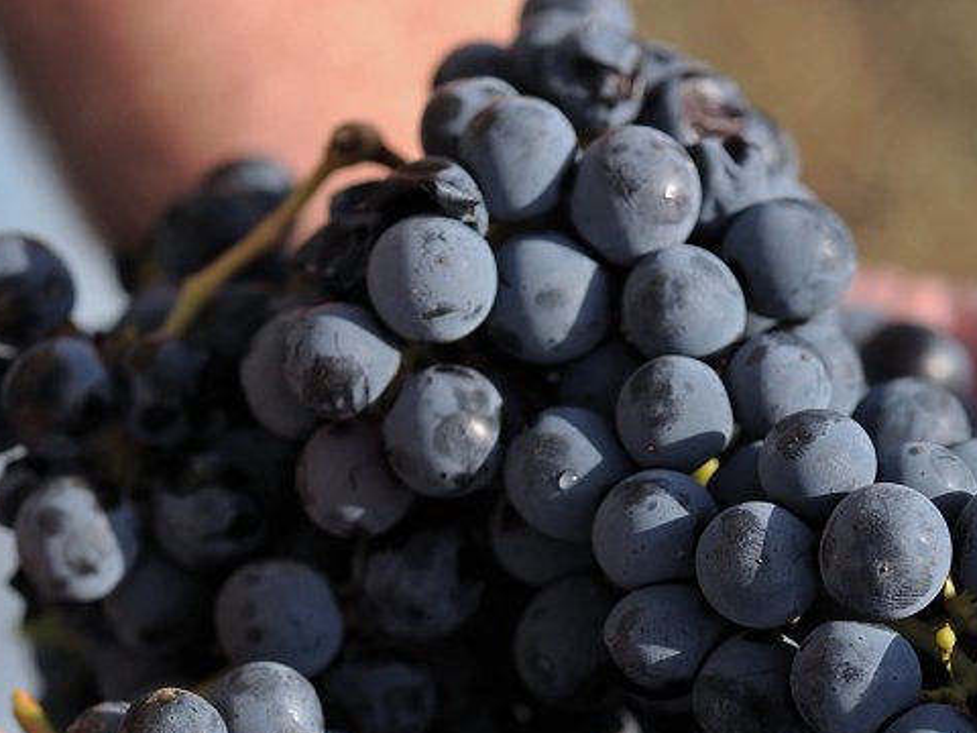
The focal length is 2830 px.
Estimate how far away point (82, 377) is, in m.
0.29
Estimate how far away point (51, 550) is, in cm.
28.7
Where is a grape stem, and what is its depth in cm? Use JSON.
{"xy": [273, 224], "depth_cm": 30.3}
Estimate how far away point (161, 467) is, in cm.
29.1
